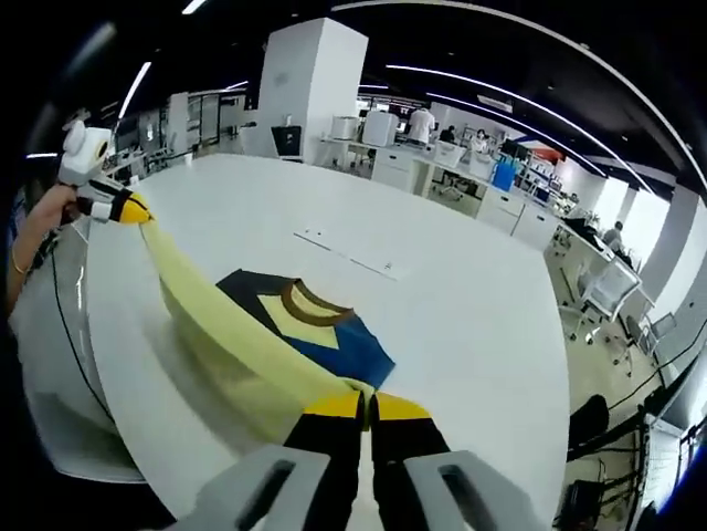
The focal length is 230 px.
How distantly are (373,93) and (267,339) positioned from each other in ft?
24.833

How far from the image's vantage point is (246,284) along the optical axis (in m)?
0.393

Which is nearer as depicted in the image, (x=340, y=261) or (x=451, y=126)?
(x=340, y=261)

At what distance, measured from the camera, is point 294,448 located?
0.063 meters

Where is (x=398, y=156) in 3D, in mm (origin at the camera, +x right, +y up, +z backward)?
(338, 1266, -2053)

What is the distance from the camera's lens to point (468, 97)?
436.7 cm

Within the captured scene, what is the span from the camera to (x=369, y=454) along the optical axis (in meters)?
0.221

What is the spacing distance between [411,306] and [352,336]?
0.136 metres

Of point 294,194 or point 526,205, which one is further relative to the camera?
point 526,205

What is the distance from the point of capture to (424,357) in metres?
0.343

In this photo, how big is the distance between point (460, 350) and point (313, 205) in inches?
23.87

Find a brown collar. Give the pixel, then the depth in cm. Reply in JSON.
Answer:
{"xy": [309, 304], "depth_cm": 38.7}

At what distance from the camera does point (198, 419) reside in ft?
0.663

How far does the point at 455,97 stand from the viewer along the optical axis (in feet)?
14.853

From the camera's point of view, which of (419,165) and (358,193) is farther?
(419,165)

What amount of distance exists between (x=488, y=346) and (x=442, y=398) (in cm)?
15.3

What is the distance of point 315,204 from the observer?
2.368 feet

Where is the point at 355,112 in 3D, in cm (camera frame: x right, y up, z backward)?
(-13.1, 248.4, -270.6)
